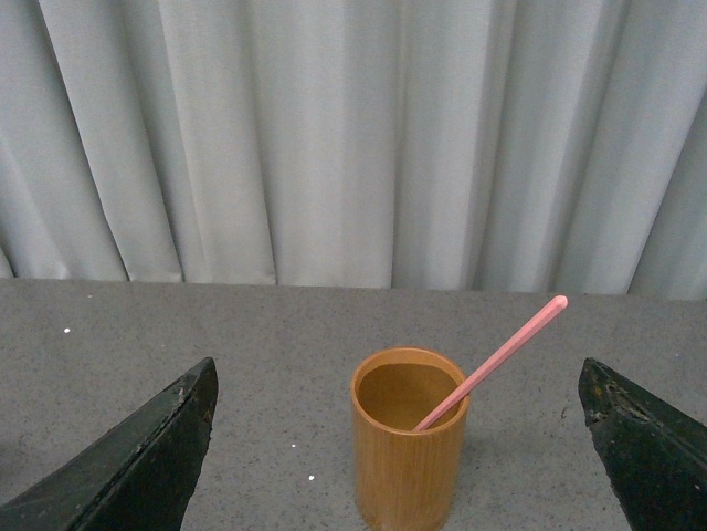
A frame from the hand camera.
Relative to the fingertips, the closer of the cup and the thin pink chopstick is the thin pink chopstick.
